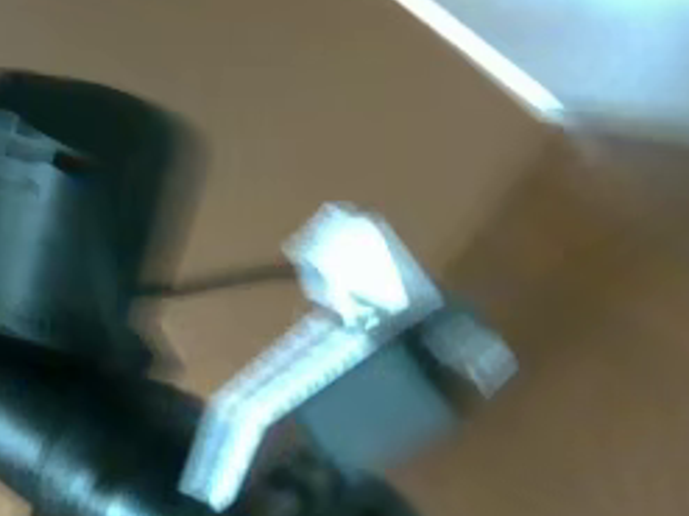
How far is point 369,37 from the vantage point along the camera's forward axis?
3.206 ft

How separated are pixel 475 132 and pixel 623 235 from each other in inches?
12.14

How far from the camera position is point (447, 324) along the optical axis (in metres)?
0.215

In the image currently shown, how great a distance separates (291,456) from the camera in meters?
0.233

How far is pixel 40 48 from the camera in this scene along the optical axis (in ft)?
2.840

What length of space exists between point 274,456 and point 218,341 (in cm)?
76.7

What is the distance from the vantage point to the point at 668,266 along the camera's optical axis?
0.664 meters

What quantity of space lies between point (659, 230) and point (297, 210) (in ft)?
1.330

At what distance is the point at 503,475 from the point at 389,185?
43.0 cm

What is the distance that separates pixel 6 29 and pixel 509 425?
589 mm

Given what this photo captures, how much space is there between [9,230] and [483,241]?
0.745 m

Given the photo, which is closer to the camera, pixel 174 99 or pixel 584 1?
pixel 584 1

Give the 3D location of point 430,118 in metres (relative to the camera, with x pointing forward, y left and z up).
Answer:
(1.004, -0.087, 0.146)

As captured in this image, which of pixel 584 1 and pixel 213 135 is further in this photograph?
pixel 213 135

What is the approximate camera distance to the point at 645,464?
552 millimetres

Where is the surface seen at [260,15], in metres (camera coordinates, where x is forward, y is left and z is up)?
(0.947, 0.088, 0.246)

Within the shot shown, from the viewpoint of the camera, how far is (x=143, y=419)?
24.7cm

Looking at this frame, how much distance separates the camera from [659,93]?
76.3cm

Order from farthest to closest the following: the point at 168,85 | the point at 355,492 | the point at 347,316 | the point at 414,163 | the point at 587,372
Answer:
the point at 414,163
the point at 168,85
the point at 587,372
the point at 355,492
the point at 347,316

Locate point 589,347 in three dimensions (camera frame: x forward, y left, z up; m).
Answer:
(0.673, -0.170, -0.065)

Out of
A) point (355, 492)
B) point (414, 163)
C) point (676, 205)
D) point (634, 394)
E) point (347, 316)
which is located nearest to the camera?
point (347, 316)

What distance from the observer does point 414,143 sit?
100.6 cm

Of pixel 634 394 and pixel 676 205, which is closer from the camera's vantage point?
pixel 634 394
